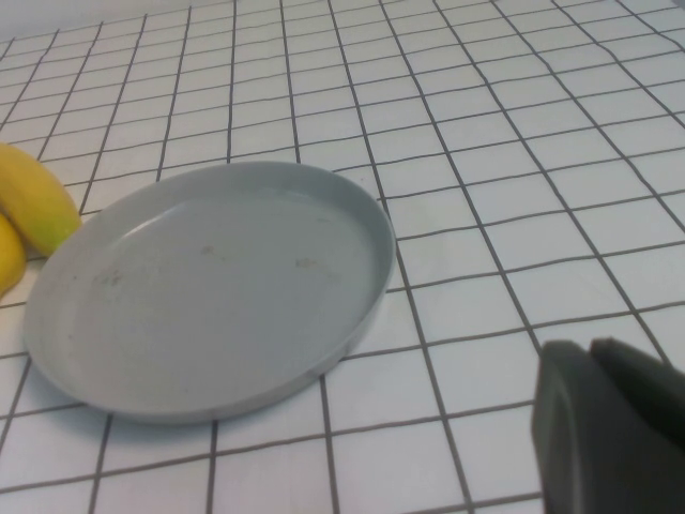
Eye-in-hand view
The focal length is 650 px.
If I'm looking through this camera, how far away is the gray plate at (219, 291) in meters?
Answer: 0.346
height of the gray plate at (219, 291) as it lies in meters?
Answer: 0.017
